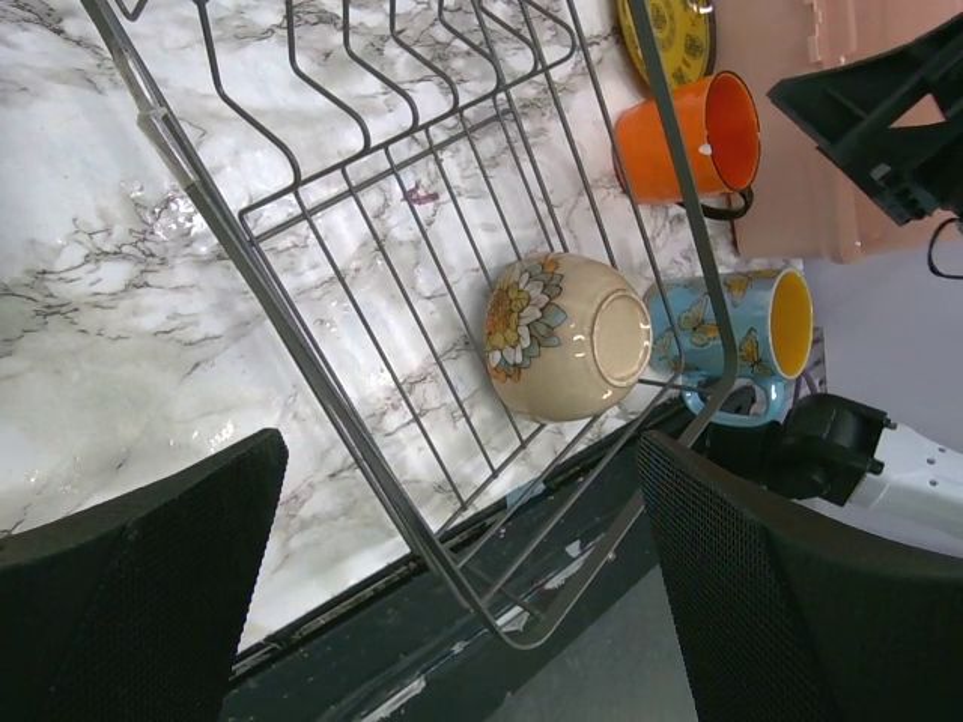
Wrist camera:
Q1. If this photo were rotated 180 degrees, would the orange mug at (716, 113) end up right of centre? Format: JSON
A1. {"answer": "no"}

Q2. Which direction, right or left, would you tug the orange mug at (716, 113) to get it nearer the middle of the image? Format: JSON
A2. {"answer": "left"}

